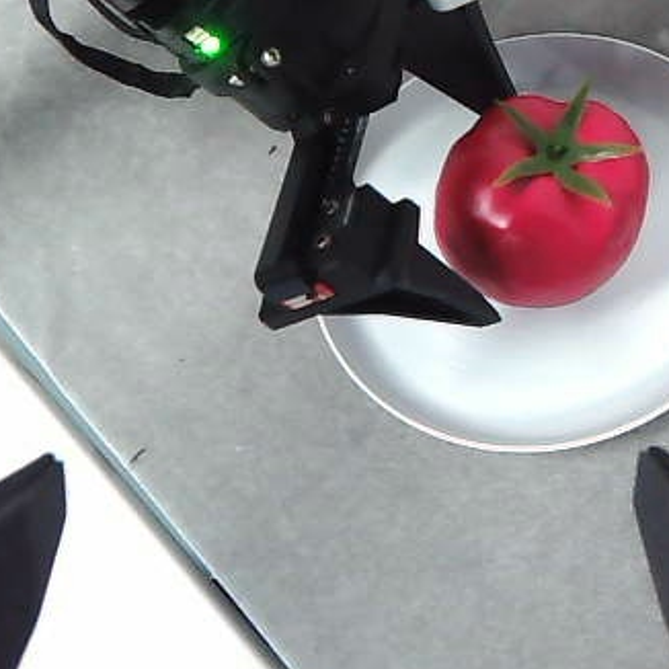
Operator: If the photo were mistakenly rotated 180 degrees and then flipped left-to-right, which side of centre would the plate seen at (600, 374) be on, right or left?
Robot: right
Operator: Starting from the middle of the photo, should the arm slide right or left to avoid the plate seen at (600, 374)?
Robot: left
